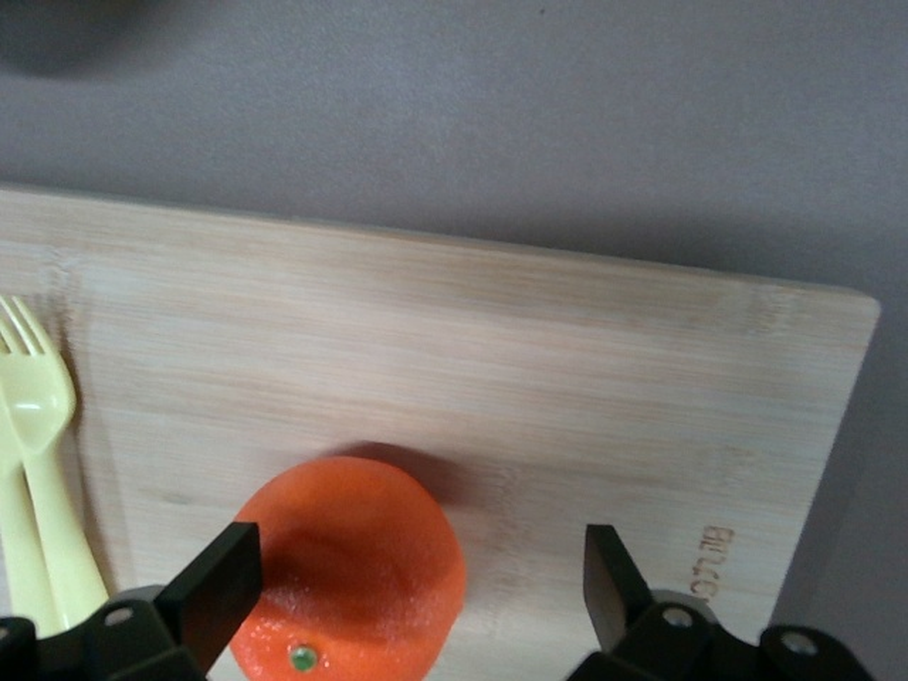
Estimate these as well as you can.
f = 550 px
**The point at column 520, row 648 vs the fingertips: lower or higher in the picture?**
Lower

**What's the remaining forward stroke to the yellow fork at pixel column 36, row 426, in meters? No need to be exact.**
0.03 meters

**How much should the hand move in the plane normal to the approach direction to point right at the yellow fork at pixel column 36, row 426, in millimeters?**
Left 139 millimeters / up 31 millimeters

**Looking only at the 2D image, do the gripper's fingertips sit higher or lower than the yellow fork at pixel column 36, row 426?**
Lower

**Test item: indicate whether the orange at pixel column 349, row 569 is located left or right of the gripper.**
Left

